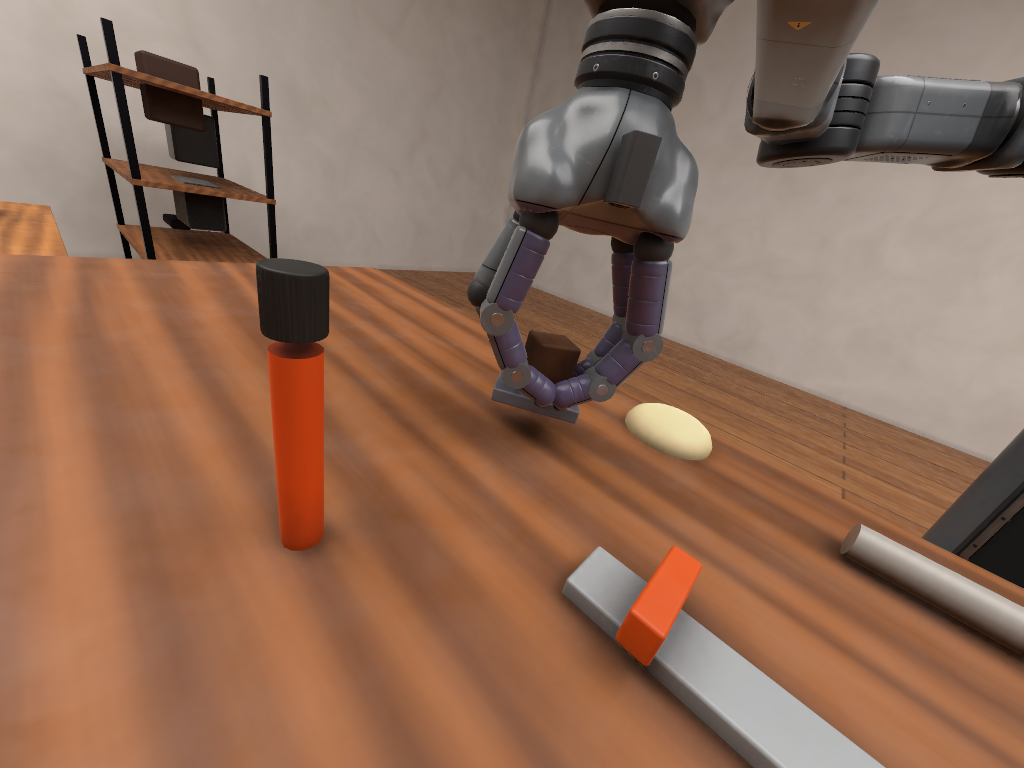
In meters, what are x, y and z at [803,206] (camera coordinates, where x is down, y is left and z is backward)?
(-1.530, -2.513, -3.238)

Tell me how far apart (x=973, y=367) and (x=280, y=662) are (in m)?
4.406

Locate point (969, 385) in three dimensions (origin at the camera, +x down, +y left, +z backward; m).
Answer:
(0.011, -3.434, -2.819)

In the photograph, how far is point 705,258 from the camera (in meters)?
3.802

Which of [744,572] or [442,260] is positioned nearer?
[744,572]

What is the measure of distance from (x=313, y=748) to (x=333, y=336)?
37.4 centimetres

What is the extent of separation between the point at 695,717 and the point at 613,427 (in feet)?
0.781

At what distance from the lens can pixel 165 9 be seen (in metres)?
2.404

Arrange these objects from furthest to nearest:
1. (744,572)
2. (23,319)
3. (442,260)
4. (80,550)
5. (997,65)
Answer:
(442,260), (997,65), (23,319), (744,572), (80,550)

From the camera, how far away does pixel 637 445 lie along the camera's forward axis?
1.156 feet

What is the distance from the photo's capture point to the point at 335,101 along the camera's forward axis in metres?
3.272

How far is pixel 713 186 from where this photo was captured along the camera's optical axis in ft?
11.938

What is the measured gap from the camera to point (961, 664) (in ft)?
0.690

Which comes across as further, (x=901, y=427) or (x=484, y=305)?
(x=901, y=427)

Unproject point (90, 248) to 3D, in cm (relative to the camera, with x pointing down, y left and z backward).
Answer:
(-94.1, 292.7, -260.8)

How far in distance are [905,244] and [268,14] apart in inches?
200.16

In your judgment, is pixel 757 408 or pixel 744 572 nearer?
pixel 744 572

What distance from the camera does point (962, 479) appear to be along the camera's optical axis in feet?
7.962

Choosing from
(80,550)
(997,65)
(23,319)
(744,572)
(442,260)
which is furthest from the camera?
(442,260)

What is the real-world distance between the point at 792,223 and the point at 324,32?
166.59 inches

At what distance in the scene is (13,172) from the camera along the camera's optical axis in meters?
2.255

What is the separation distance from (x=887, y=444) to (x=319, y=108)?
5.193 meters

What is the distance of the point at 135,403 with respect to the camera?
258 millimetres
